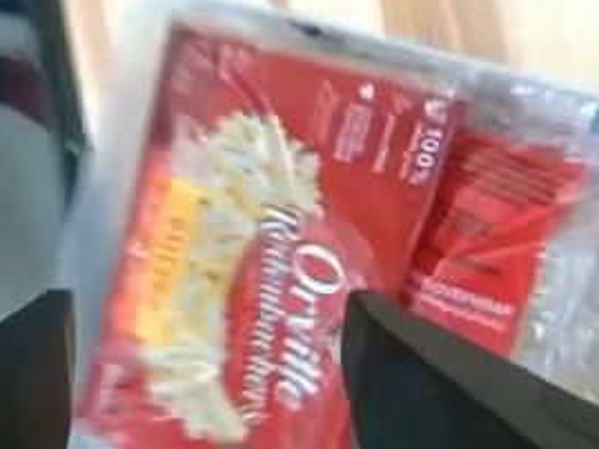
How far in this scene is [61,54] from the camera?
30.0 centimetres

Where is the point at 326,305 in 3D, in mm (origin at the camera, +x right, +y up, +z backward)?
(7, -25, -234)

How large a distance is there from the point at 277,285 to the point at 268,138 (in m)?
0.048

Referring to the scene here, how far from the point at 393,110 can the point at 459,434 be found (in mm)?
153

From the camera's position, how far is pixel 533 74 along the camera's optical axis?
0.243 metres

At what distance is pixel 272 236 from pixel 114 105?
0.330 ft

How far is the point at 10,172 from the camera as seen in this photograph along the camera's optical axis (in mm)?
1128

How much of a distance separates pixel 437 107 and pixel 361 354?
0.129 m

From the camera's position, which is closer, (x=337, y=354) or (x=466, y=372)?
(x=466, y=372)

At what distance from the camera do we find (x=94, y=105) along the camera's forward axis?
29.5cm

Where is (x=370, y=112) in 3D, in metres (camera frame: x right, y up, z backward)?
(0.020, 0.034, -0.225)

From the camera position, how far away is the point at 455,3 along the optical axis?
0.817 ft

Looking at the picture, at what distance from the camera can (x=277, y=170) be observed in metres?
0.236

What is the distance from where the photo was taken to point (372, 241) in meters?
0.228

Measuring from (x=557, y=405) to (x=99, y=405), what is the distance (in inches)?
8.67

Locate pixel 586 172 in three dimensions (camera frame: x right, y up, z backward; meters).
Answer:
(0.077, 0.015, -0.220)

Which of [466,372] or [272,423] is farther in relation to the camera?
[272,423]

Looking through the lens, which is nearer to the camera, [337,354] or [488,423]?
[488,423]

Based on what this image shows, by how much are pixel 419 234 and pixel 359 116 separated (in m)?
0.039

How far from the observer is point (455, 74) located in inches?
9.65

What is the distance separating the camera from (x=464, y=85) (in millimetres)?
244
